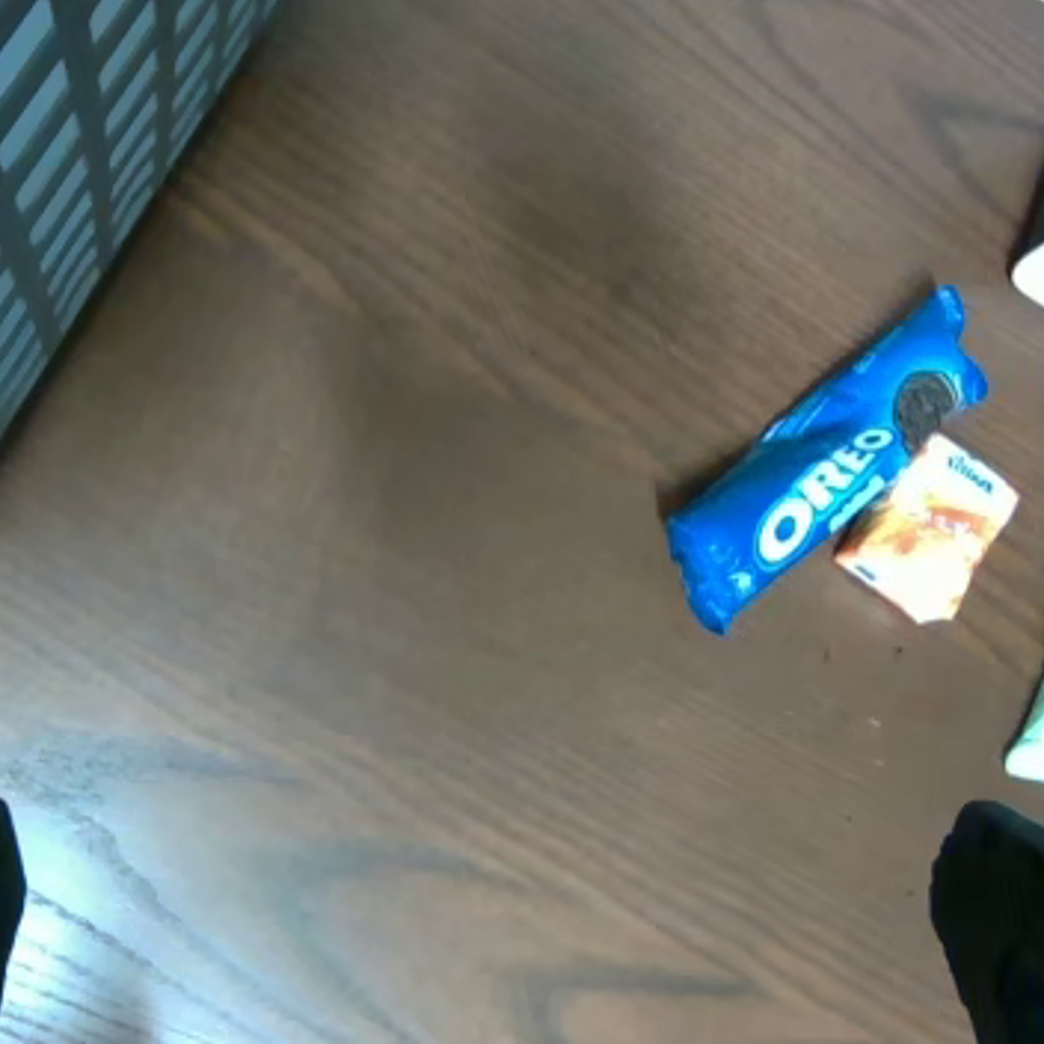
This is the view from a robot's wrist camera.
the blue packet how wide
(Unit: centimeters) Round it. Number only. 5
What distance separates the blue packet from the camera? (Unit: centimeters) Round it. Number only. 41
